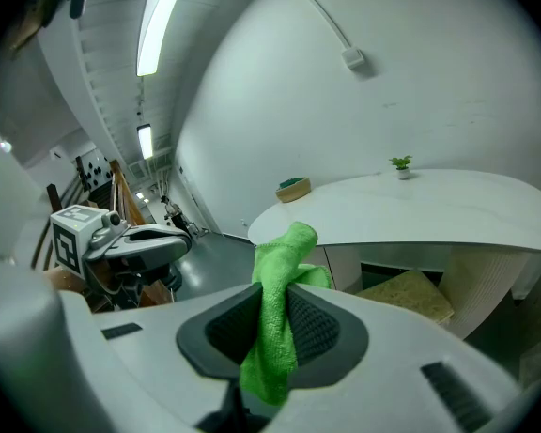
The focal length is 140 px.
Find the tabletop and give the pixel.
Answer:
(423,212)

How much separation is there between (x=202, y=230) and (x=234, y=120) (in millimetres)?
3683

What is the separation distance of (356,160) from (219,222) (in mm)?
2644

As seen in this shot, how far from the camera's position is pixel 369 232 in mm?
313

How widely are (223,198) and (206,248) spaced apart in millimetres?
1418

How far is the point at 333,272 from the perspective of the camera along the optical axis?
1.837ft

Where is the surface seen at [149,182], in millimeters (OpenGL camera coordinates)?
(-3839, 1057, -3643)

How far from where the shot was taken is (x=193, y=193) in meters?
3.100

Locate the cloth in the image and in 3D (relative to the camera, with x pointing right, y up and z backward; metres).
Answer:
(286,259), at (0.013, -0.035, -0.111)

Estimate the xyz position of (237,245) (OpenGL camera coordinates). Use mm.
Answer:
(-586, -512, -2422)

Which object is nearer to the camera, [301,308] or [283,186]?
[301,308]

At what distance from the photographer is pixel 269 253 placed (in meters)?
0.120

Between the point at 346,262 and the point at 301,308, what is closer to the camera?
the point at 301,308

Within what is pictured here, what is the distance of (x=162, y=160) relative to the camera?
3.223 metres

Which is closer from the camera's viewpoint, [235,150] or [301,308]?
[301,308]

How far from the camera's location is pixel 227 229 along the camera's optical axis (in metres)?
2.659

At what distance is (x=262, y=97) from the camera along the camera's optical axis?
32.06 inches

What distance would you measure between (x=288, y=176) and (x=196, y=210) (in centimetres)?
345.7

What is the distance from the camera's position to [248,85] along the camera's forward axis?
0.819 meters
